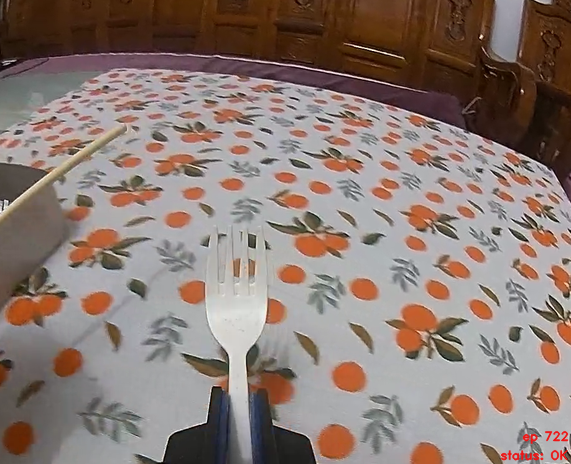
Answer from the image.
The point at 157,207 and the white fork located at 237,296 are 8.0 inches apart.
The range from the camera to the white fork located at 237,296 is 5.8 inches.
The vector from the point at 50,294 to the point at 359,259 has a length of 9.2 inches.
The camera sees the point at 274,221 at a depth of 12.6 inches.
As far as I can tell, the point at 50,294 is 9.2 inches from the camera.
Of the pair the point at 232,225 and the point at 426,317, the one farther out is the point at 232,225.
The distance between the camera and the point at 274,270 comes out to 10.8 inches.
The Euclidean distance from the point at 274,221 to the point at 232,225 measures 1.4 inches.
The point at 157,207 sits 12.7 inches from the camera.
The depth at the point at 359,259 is 11.6 inches.
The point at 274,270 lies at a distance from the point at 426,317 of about 4.5 inches.
